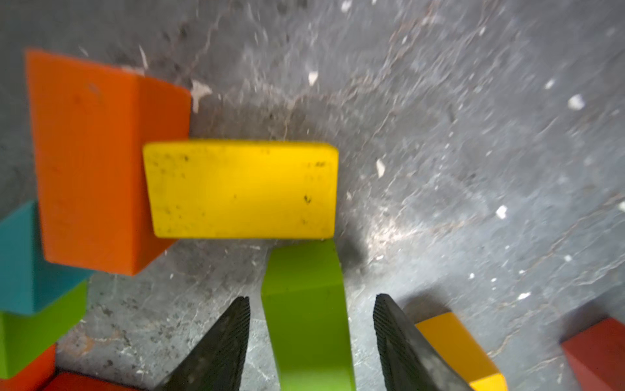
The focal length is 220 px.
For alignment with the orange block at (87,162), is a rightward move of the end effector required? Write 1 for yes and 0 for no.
0

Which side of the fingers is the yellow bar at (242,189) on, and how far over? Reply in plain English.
The side-to-side move that centers the gripper on the yellow bar at (242,189) is 21 millimeters to the left.

